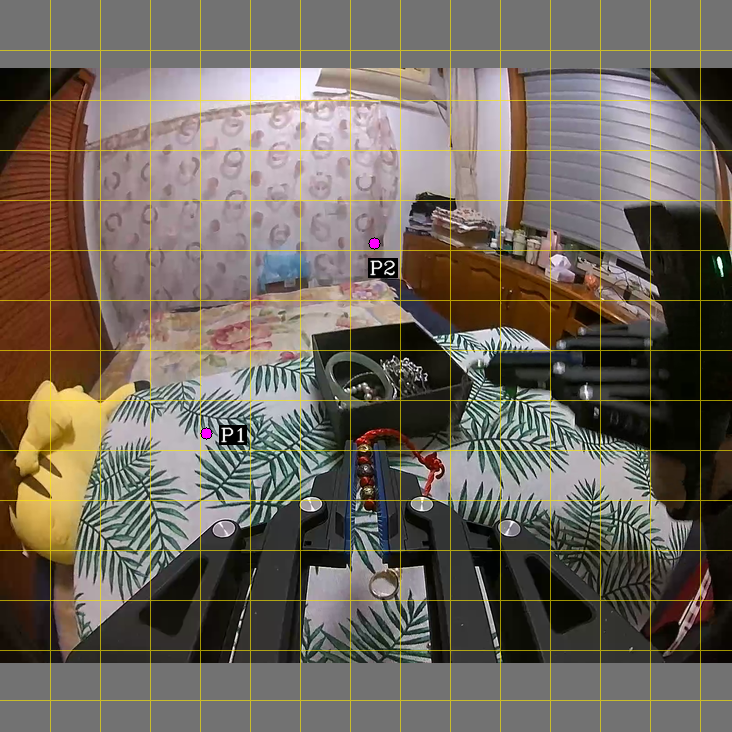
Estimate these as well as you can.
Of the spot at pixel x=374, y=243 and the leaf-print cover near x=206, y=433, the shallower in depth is the leaf-print cover near x=206, y=433.
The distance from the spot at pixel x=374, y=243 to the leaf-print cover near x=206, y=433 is 2110 mm.
